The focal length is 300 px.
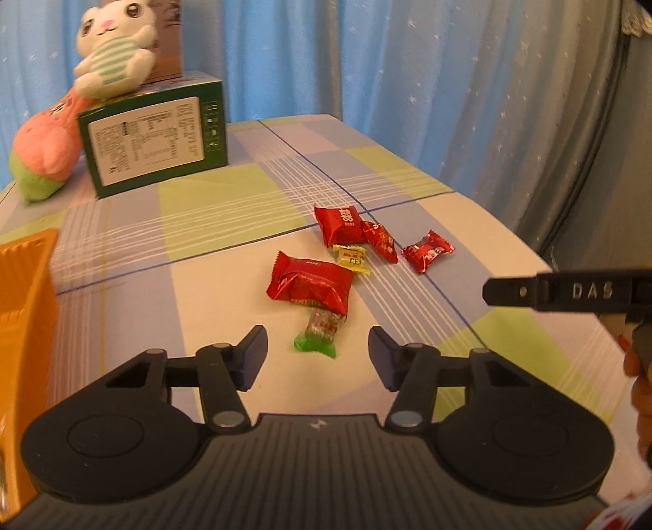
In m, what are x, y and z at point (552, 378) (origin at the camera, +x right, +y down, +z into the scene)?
(0.204, 0.105, 0.191)

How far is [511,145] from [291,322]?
0.995 meters

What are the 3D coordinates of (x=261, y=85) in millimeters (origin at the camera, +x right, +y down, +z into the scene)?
(-143, -435, 673)

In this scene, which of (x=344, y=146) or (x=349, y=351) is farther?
(x=344, y=146)

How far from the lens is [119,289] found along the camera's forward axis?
0.237m

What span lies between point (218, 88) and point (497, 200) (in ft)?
3.303

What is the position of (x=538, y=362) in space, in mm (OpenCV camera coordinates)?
(194, 92, 204)

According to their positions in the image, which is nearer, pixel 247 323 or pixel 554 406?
pixel 554 406

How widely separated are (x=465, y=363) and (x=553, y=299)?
9.2cm

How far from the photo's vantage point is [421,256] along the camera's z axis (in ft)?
0.926

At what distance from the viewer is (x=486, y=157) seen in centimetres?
88.7

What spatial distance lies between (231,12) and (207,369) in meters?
0.705

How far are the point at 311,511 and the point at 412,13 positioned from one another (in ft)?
2.809

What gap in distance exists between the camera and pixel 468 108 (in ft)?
2.500

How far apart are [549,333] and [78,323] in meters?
0.438

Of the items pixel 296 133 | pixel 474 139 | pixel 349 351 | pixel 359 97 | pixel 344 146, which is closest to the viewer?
pixel 349 351

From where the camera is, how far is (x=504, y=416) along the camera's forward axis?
0.054 m

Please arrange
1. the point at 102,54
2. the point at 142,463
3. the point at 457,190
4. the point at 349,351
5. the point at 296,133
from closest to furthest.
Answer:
1. the point at 142,463
2. the point at 349,351
3. the point at 102,54
4. the point at 296,133
5. the point at 457,190

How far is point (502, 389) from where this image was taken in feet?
0.208

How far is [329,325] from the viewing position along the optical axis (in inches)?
8.42

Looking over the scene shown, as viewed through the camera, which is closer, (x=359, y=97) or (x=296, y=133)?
(x=296, y=133)

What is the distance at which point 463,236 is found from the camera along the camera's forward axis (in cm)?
33.1

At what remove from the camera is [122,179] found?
0.350 meters
